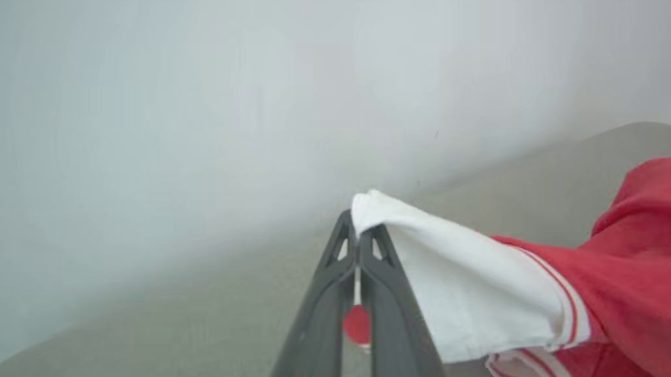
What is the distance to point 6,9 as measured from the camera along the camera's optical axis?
0.270 meters

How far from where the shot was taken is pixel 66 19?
11.35 inches

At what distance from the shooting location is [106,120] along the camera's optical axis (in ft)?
1.132

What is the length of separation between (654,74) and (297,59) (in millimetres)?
729

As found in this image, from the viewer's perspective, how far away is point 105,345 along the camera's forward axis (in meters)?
0.327

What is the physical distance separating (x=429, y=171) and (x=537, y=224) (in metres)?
0.210

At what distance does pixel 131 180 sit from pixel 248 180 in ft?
0.441

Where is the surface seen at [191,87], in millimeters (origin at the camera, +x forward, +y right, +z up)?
(353, -156, 110)

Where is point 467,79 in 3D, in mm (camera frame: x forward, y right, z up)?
(457, 193, 160)

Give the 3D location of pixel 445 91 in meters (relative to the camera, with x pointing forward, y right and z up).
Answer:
(0.457, 0.159, 0.142)

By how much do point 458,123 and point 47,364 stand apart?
59.2cm

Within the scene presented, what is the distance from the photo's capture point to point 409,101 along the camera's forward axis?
1.471ft

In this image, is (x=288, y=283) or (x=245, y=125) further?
(x=245, y=125)

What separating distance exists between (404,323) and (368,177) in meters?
0.441

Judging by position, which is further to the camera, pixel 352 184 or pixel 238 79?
pixel 352 184

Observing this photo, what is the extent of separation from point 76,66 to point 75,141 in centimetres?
8.1

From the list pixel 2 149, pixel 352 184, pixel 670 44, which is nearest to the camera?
pixel 2 149

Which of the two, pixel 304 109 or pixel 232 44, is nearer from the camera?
pixel 232 44

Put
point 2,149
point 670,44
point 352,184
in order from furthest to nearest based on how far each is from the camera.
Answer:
1. point 670,44
2. point 352,184
3. point 2,149

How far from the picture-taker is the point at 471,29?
16.33 inches

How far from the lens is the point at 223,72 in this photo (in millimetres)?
354

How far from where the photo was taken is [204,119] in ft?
1.234

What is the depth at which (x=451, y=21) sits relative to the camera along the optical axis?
40.0 cm
